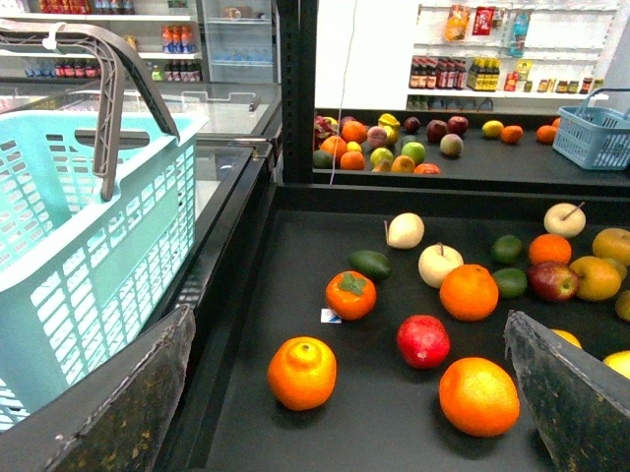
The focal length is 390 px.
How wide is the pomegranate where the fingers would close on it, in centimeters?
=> 7.5 centimeters
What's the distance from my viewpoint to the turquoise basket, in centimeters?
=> 27.9 centimeters
